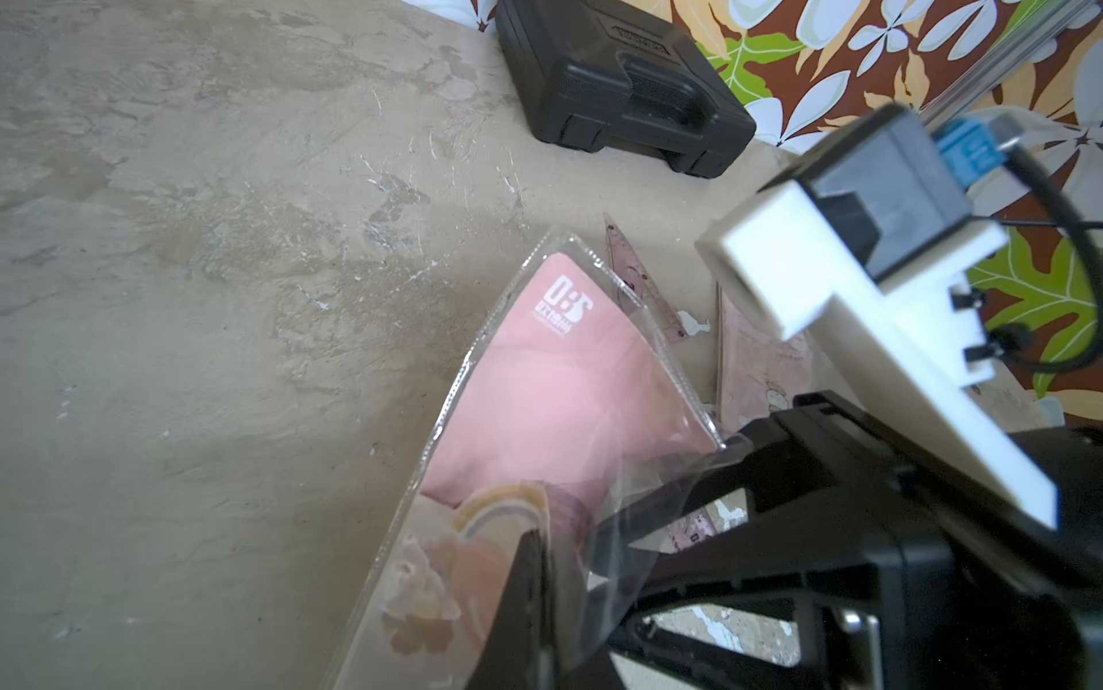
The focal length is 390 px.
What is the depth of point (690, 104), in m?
0.37
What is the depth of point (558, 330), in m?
0.12
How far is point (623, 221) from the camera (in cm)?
32.6
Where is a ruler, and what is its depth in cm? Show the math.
Location: (626, 264)
Opposite edges: (606, 234), (678, 341)
Apparent size = sqrt((678 - 606)^2 + (341 - 234)^2) = 129 px
Real size: about 9.6 cm
Depth = focal length * real size / apparent size = 390 * 9.6 / 129 = 29.0 cm
